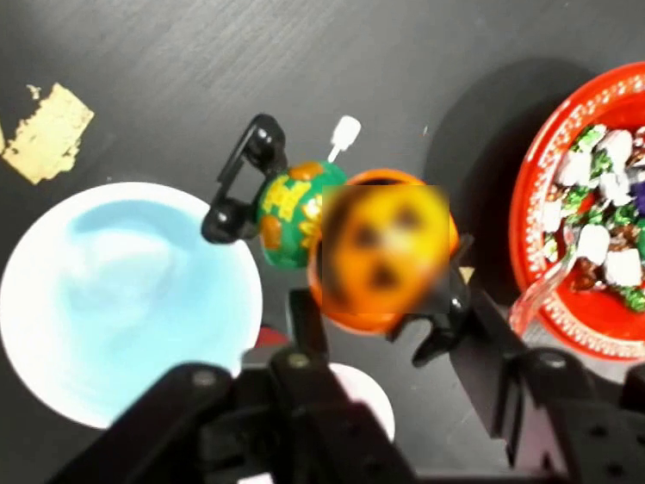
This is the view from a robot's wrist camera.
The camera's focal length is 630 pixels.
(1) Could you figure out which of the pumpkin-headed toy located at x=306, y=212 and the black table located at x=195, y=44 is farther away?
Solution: The black table.
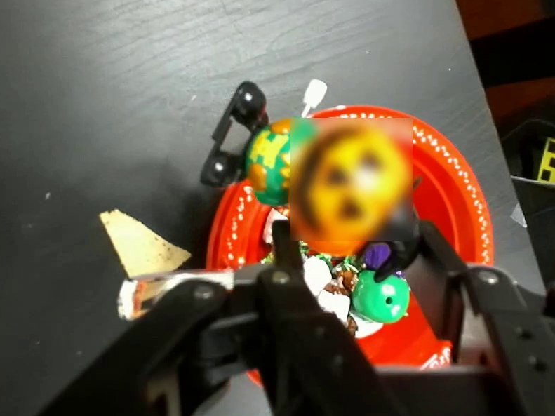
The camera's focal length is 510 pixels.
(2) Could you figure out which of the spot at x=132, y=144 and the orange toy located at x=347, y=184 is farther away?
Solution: The spot at x=132, y=144.
